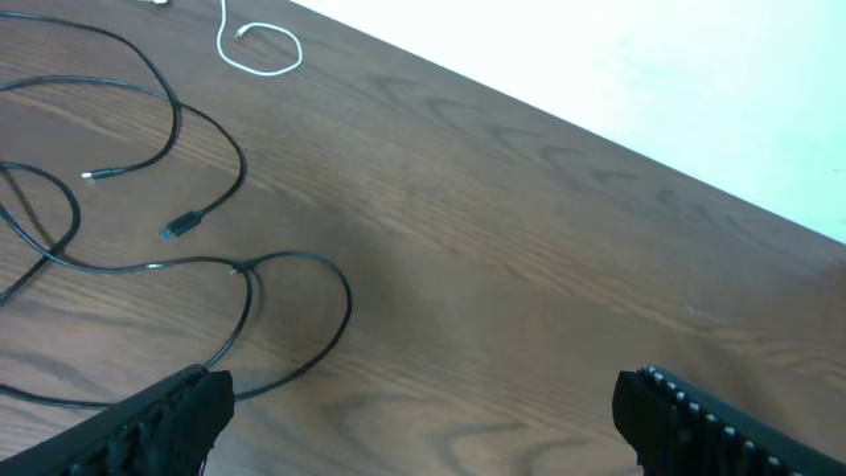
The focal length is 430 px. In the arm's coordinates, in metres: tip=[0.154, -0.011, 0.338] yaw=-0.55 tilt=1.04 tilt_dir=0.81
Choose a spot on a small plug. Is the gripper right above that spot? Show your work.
Small plug: at (189, 220)
Where the gripper would land: (285, 468)
Error right in the picture ≈ -0.137 m
Error up in the picture ≈ 0.226 m
Picture right, in the arm's axes = (cos(yaw), sin(yaw)) = (cos(-0.55), sin(-0.55)) = (0.853, -0.523)
Picture up, in the arm's axes = (-sin(yaw), cos(yaw)) = (0.523, 0.853)
Move = error right · picture right + error up · picture up = -0.137 · (0.853, -0.523) + 0.226 · (0.523, 0.853) = (0.001, 0.264) m
Target = tip + move = (0.154, -0.011) + (0.001, 0.264) = (0.155, 0.253) m
Length of the move = √(0.001² + 0.264²) = 0.264 m
Lined up (within 0.02 m)? 0.264 ≥ 0.02, so no
